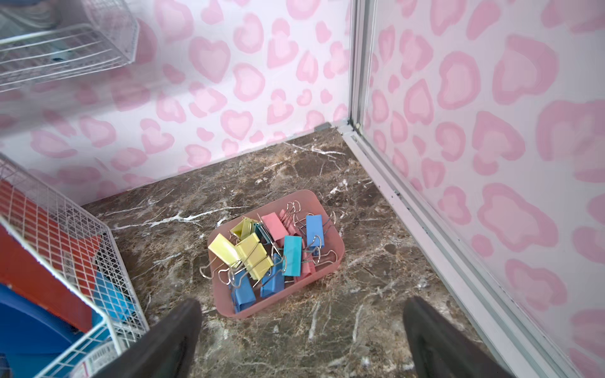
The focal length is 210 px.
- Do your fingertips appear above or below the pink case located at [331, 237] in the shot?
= below
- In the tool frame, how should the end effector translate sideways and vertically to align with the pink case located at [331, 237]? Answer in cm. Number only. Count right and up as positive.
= (4.4, -11.2)
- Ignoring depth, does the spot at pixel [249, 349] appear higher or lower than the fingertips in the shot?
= lower
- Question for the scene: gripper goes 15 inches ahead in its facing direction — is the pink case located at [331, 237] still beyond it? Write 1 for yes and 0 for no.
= 0
